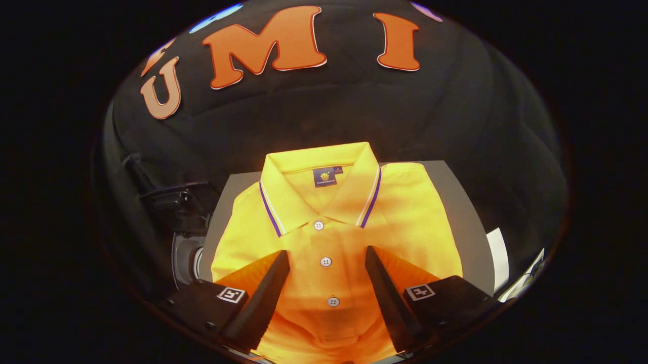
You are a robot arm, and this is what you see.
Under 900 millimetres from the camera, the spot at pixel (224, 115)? Yes.
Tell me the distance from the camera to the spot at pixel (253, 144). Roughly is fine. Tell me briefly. Estimated at 612 millimetres.
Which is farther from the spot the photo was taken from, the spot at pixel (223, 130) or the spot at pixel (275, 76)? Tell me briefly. The spot at pixel (223, 130) is further away.
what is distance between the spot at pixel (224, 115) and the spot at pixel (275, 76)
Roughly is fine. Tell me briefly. Looks like 256 millimetres.
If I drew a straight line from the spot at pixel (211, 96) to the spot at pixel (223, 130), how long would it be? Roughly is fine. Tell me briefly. ~181 millimetres
